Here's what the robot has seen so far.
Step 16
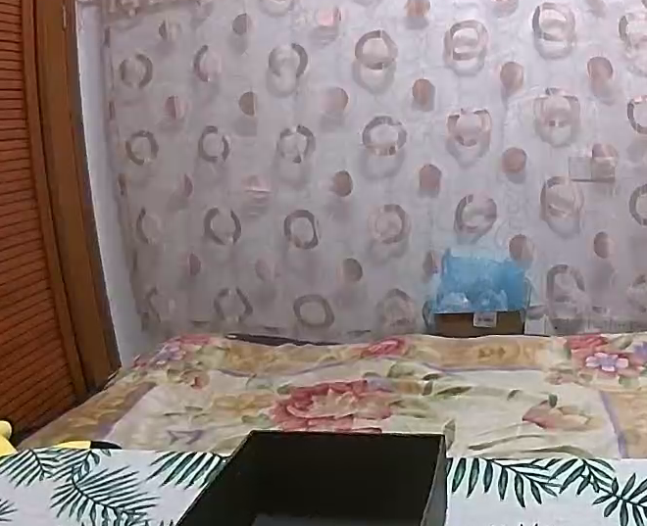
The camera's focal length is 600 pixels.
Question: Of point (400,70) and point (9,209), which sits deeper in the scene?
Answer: I think point (400,70).

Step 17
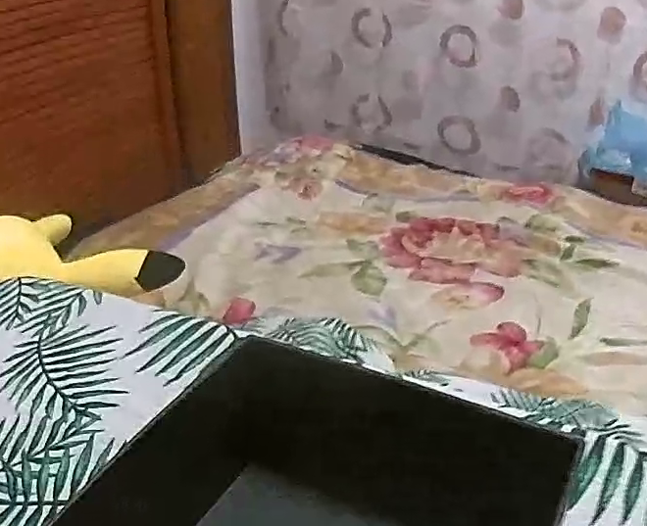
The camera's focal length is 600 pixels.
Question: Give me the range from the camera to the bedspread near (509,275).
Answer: It's about 3 feet away.

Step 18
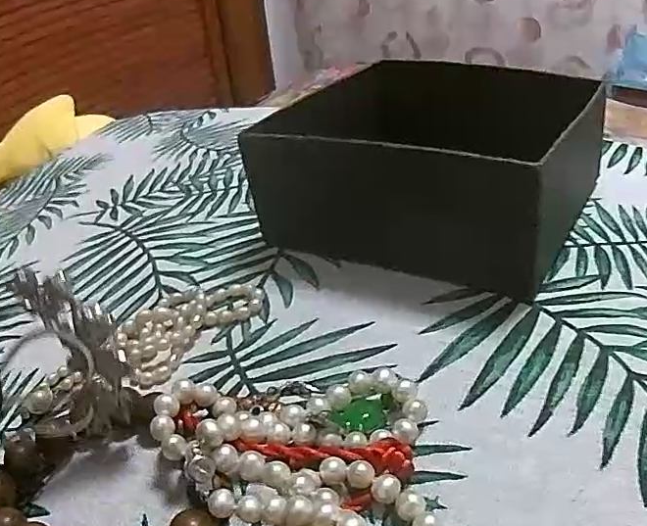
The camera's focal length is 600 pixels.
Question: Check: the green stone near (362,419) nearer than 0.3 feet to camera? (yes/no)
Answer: No.

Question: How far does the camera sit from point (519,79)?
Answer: Point (519,79) sits about 1 foot away.

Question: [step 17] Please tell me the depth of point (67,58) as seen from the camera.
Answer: I'd estimate 4 feet.

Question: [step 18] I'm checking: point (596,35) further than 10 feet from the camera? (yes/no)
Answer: No.

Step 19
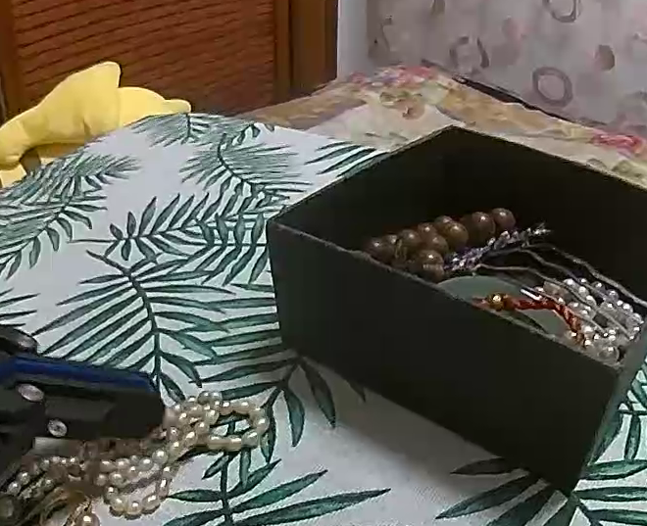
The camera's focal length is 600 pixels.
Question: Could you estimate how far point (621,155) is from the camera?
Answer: Roughly 4 feet.

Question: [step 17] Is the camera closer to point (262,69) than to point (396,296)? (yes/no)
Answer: No.

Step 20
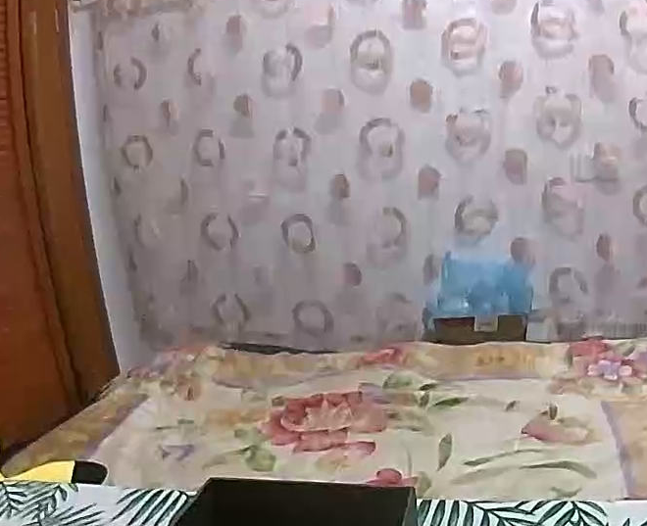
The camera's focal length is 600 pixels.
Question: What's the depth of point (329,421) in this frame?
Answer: Roughly 4 feet.

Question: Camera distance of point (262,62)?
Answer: Point (262,62) sits about 7 feet away.

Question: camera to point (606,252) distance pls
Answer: 6 feet.

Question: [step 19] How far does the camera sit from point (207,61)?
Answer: That's 4 feet.

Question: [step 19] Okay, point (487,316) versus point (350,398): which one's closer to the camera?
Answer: Pretty sure it's point (487,316).

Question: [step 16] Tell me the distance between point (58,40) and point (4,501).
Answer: About 7 feet.

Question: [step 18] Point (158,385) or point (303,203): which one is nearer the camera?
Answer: Looks like point (158,385).

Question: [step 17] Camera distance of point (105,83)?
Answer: About 4 feet from the camera.

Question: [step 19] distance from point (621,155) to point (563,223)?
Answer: Roughly 4 feet in a straight line.

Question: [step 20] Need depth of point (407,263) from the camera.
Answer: Around 7 feet.

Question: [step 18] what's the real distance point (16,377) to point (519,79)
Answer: 1 foot

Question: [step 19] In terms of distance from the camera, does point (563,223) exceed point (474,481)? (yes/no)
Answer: Yes.

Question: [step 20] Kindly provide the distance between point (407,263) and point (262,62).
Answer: About 3 feet.

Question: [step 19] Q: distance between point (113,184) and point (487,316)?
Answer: My estimate is 1 foot.

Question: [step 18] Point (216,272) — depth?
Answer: 1 foot or so.

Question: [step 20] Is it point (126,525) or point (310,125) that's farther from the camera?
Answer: It would be point (310,125).

